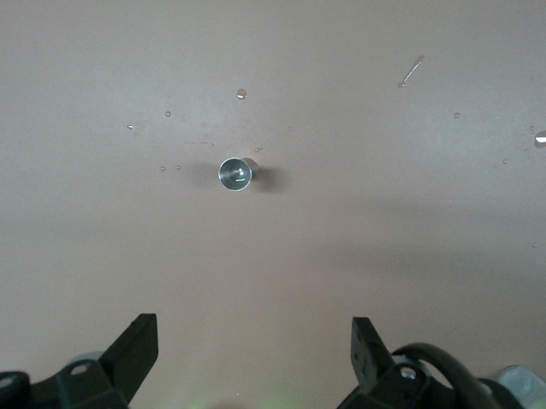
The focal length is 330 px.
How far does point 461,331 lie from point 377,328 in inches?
6.24

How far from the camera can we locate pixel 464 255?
1.966 ft

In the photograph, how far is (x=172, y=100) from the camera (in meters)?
0.576

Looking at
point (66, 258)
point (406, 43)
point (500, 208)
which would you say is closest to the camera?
point (406, 43)

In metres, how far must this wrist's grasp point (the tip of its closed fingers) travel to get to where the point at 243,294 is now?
0.481

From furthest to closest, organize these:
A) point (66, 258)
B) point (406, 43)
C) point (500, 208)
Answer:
point (66, 258) → point (500, 208) → point (406, 43)

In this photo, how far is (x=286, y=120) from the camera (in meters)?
0.573

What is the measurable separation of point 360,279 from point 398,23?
44.5 cm

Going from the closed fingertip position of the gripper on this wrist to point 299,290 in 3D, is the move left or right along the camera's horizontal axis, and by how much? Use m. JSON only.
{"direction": "right", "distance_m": 0.055}

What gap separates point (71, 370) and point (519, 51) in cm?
70.4

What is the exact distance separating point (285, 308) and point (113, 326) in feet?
1.134

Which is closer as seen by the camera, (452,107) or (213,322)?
(452,107)

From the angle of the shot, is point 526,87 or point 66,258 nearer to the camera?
point 526,87

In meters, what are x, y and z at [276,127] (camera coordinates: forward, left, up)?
(0.576, -0.002, 0.141)

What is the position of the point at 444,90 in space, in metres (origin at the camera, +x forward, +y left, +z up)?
(0.552, -0.285, 0.198)

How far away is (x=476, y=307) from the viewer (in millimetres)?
615

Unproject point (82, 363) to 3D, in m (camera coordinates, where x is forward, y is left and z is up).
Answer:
(0.106, 0.063, -0.050)

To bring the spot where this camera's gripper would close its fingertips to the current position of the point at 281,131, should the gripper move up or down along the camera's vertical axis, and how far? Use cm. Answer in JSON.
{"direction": "up", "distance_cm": 19.6}

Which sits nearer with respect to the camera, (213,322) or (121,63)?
(121,63)

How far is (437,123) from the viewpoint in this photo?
56.2 cm

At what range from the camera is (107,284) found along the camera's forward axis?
641 mm

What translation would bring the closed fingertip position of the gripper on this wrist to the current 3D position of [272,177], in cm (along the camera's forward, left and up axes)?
(42.7, -0.5, 11.7)

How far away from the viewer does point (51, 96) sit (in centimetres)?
58.4

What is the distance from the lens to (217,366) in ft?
2.167

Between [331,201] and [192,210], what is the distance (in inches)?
10.00

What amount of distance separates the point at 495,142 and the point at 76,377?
25.91 inches

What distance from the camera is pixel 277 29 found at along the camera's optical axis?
1.798 ft
